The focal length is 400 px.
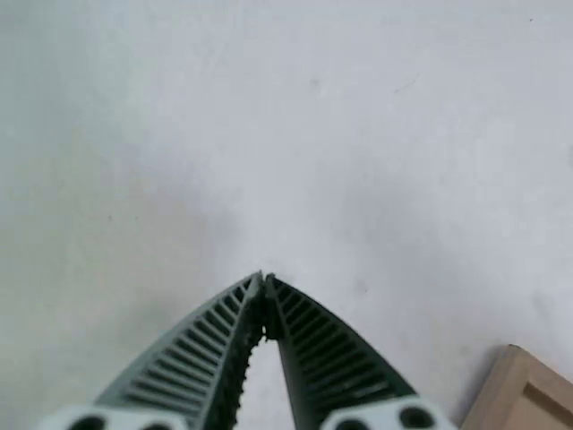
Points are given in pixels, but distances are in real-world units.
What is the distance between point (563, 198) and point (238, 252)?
137mm

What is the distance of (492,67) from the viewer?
0.175 meters

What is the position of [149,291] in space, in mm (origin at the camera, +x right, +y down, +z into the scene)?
(-50, 28, 148)

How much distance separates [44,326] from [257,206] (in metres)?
0.087

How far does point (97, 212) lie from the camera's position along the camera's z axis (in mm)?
150

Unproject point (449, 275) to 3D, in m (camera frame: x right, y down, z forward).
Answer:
(0.065, 0.024, 0.161)

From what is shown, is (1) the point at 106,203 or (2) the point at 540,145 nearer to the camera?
(1) the point at 106,203

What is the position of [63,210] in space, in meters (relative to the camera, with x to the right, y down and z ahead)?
(-0.082, -0.002, 0.149)

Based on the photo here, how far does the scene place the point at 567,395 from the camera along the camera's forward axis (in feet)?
0.522

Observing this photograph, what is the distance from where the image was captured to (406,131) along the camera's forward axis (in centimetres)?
16.7

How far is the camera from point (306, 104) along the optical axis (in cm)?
16.4

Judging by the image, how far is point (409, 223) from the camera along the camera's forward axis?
0.532 ft

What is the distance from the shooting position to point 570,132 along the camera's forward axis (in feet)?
0.572

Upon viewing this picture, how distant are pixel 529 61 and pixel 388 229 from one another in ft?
0.326

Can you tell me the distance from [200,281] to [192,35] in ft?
0.321

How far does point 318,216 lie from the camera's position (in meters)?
0.159

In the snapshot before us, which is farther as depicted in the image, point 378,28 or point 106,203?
point 378,28

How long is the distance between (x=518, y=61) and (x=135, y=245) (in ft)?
0.581

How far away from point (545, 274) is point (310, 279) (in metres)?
0.097

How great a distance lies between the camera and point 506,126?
0.172 metres
